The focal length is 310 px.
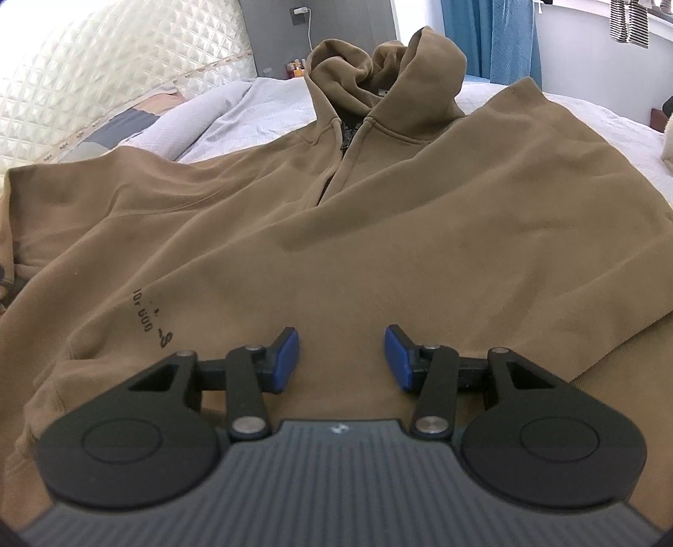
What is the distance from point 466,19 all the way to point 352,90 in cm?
198.8

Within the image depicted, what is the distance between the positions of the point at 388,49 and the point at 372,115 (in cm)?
20.6

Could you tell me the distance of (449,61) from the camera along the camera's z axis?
31.0 cm

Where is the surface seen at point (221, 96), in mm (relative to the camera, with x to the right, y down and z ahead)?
(-313, -454, 690)

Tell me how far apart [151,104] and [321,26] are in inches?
38.82

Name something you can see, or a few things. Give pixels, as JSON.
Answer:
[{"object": "hoodie", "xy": [378, 235]}]

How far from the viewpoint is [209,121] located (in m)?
0.66

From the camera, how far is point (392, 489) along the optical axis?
4.4 centimetres

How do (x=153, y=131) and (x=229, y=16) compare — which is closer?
(x=153, y=131)

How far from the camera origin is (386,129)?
322 millimetres

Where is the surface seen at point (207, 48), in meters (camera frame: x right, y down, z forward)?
(-0.504, -0.839, 0.890)

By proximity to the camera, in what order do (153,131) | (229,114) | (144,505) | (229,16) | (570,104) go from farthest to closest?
(229,16), (229,114), (153,131), (570,104), (144,505)

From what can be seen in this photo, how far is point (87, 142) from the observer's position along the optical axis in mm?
621

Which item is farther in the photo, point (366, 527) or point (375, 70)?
point (375, 70)

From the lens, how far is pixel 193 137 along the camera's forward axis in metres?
0.62

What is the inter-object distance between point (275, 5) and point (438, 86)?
1.36m

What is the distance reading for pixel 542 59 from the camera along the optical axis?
55.02 inches

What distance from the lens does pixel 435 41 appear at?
311 millimetres
